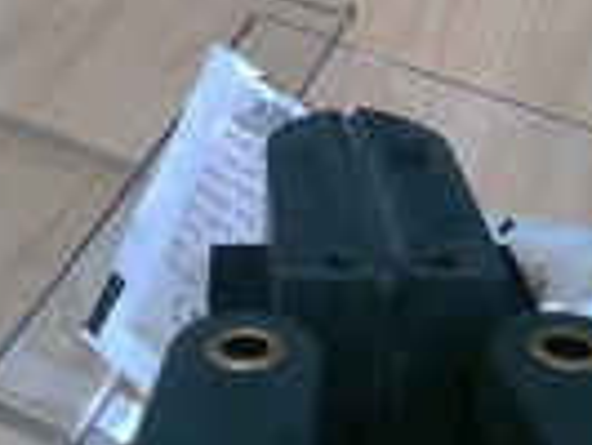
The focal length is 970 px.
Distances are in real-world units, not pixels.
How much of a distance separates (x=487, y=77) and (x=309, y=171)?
0.345m

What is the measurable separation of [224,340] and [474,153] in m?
0.223

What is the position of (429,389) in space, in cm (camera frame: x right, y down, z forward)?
(1.1, 1.4, 8.3)

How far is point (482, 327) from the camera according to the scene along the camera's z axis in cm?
8.1

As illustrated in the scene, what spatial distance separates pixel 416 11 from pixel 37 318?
11.50 inches

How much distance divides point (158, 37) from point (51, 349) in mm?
135

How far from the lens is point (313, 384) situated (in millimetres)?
69

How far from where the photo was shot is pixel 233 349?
0.245 ft

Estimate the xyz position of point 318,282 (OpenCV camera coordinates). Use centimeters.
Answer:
(0.2, 0.5, 8.0)

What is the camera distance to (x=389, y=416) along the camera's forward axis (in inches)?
3.30

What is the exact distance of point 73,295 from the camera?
0.225m

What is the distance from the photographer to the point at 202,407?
66 millimetres

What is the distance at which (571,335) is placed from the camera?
0.248 ft

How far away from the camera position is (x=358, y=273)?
81mm
